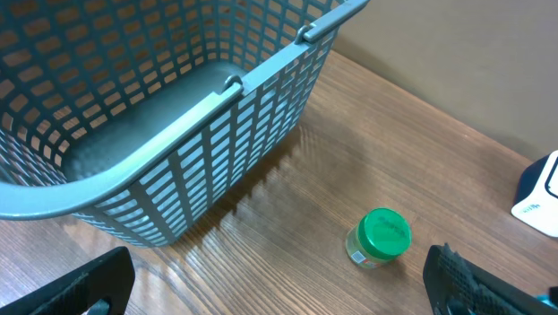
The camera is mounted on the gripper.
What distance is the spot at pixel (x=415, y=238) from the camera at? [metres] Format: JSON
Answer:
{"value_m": 0.474}
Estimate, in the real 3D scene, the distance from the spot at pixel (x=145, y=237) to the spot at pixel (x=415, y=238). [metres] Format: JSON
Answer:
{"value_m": 0.405}
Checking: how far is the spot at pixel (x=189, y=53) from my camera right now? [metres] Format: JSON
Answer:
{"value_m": 0.563}
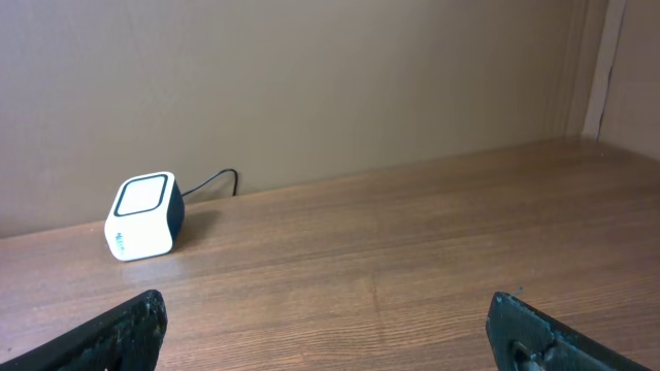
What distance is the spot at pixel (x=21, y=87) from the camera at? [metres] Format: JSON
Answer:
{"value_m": 0.537}
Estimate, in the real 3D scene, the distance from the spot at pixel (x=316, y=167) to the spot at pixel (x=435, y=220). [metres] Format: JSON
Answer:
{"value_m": 0.256}
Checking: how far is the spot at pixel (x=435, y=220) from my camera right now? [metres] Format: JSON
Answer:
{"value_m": 0.461}
